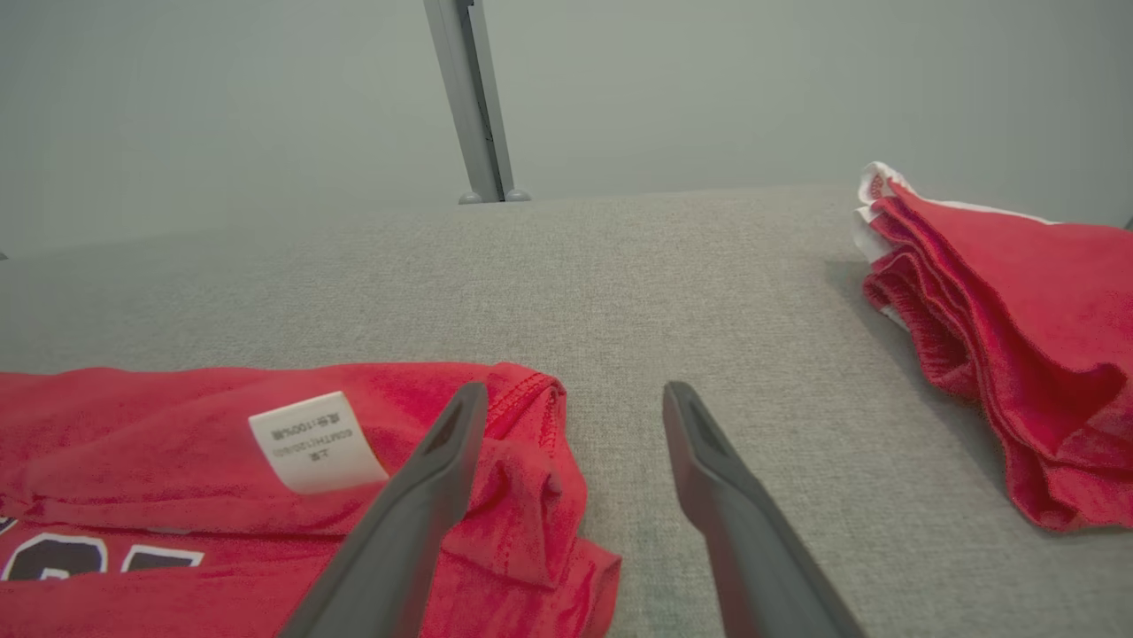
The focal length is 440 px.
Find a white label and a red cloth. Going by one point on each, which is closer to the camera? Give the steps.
White label: pixel (308, 432), depth ≈ 11.3 cm
Red cloth: pixel (131, 457), depth ≈ 13.8 cm
Compare the depths: 11.3 < 13.8
Closer: white label
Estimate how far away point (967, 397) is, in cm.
16.2
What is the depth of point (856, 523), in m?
0.14
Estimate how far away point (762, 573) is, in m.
0.06
